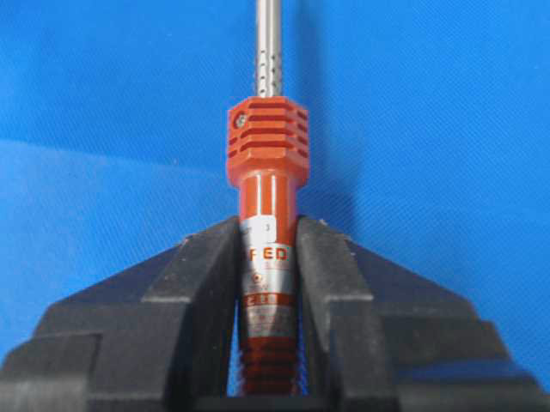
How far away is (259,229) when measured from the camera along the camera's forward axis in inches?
5.99

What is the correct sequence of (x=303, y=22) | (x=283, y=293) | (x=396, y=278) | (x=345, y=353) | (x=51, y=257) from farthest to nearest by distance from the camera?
(x=303, y=22), (x=51, y=257), (x=283, y=293), (x=396, y=278), (x=345, y=353)

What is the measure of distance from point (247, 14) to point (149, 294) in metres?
0.155

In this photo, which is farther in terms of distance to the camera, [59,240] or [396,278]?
[59,240]

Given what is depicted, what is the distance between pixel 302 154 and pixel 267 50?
0.034 meters

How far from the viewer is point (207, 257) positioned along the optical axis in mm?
113

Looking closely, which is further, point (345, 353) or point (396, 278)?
point (396, 278)

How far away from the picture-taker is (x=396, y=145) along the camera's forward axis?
0.187m

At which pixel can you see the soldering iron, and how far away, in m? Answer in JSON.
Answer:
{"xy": [268, 154], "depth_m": 0.154}

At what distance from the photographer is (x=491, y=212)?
0.571 feet

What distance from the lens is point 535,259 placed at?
16.7 centimetres

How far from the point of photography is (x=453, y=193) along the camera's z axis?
0.583 ft

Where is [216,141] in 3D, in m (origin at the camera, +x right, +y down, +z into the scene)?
(-0.019, -0.025, 0.192)

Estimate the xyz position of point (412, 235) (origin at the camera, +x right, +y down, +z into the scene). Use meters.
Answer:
(0.044, 0.007, 0.173)

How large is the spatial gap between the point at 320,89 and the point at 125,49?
77mm

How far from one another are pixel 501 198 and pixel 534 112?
3.6cm

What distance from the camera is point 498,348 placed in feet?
0.241

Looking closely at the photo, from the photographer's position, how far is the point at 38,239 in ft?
0.598
